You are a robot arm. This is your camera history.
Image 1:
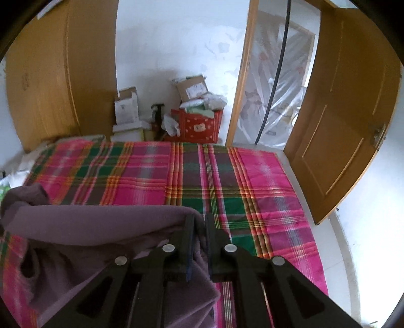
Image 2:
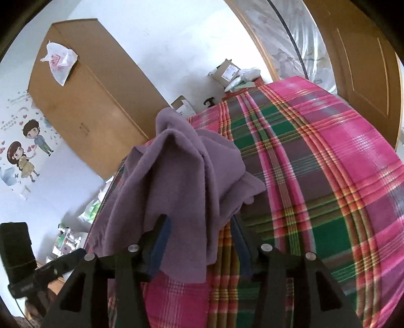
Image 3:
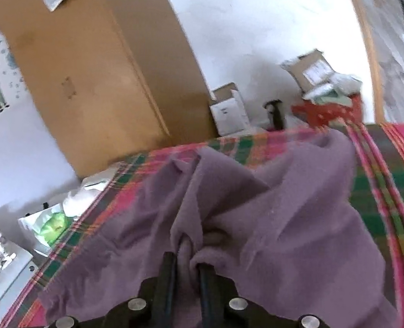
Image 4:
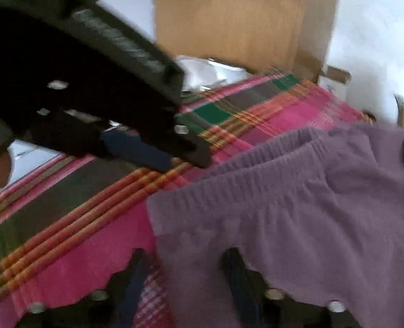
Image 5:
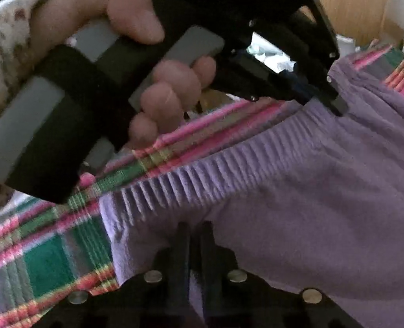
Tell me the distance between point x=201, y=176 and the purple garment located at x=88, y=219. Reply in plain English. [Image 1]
Roughly 24.1cm in a straight line.
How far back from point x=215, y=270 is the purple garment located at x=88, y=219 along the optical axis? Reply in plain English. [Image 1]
About 4.4cm.
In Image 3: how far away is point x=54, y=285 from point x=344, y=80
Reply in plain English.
Around 121.5cm, point to point.
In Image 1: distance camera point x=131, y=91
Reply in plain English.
97.3cm, roughly.
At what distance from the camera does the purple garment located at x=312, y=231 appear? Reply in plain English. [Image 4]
14.1cm.
